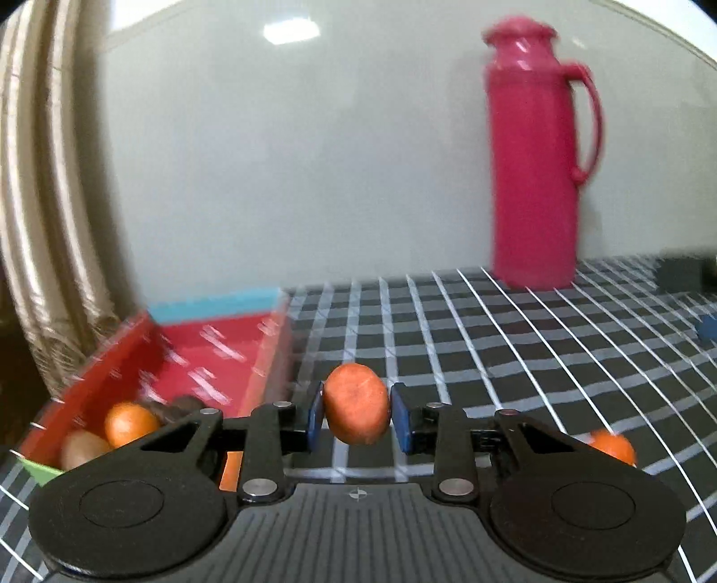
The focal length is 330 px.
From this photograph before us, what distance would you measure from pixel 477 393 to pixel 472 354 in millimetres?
57

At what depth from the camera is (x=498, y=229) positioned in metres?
0.420

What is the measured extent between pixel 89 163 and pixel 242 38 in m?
0.372

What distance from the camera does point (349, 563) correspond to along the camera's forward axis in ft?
0.135

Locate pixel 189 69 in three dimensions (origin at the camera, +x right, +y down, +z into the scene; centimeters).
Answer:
(-27.6, -39.2, 38.9)

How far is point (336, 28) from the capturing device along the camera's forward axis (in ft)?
1.216

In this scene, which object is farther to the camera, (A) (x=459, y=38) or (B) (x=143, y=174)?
(B) (x=143, y=174)

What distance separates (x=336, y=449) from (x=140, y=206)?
541 mm

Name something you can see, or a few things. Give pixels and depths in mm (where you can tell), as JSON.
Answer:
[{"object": "orange fruit", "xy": [356, 409], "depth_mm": 119}, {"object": "tall pink thermos jug", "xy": [536, 153], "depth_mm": 334}, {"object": "red box", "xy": [215, 354], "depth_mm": 331}, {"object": "dark small box", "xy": [679, 274]}, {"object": "brownish fruit", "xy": [83, 451]}]

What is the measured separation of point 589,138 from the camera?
1.362 ft

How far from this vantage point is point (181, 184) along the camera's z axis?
1.547ft

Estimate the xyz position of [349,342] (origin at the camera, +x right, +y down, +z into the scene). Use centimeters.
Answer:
(-0.8, 3.4, 33.8)

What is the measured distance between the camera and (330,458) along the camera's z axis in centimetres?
20.2

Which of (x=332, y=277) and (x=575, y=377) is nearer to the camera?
(x=575, y=377)

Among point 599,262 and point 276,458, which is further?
point 599,262

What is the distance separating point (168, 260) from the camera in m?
0.525

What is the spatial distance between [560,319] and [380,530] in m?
0.353

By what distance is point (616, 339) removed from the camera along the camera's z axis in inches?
10.54
